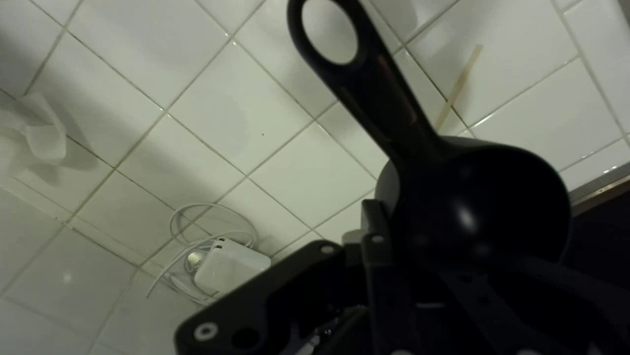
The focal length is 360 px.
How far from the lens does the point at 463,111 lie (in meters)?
0.36

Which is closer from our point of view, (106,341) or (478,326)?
(478,326)

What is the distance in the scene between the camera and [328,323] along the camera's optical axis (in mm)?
118

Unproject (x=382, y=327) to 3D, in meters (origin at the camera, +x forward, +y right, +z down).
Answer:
(0.078, 0.014, 0.031)

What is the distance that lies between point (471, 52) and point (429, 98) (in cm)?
5.5

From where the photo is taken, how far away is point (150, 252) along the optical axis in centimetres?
51.3

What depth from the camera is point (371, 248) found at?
121 mm

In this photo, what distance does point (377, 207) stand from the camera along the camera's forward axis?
15.7 centimetres

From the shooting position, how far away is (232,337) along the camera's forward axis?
84 mm

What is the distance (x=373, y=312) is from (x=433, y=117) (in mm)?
317

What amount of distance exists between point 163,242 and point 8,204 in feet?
0.61

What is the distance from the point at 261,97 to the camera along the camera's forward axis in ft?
1.20

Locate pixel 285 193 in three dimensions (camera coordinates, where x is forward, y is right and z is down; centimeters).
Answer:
(43.8, -3.9, 1.5)

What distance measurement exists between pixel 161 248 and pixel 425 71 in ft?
1.35

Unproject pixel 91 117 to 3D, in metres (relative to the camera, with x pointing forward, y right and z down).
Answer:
(0.391, -0.245, -0.069)

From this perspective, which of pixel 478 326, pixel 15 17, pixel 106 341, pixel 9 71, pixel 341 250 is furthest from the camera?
pixel 106 341

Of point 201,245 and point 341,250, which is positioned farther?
point 201,245

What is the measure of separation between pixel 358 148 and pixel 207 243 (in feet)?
0.82

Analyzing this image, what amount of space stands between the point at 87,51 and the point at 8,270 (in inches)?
10.46

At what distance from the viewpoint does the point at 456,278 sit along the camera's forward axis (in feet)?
0.32

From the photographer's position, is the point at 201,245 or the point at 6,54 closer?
the point at 6,54

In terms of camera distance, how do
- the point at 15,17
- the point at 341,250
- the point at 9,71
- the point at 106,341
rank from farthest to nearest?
the point at 106,341
the point at 9,71
the point at 15,17
the point at 341,250

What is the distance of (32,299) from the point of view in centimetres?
41.0
